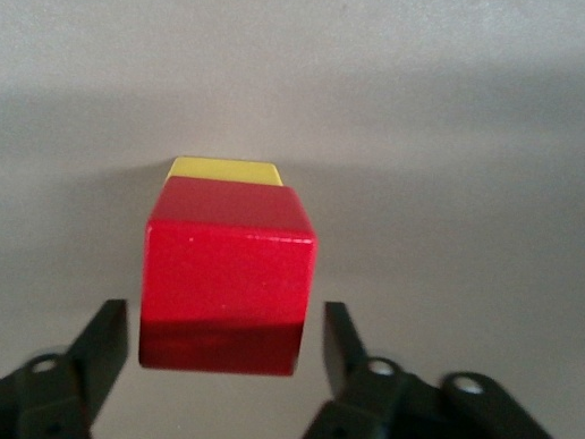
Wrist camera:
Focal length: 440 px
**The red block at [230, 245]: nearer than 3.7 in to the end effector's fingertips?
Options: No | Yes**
Yes

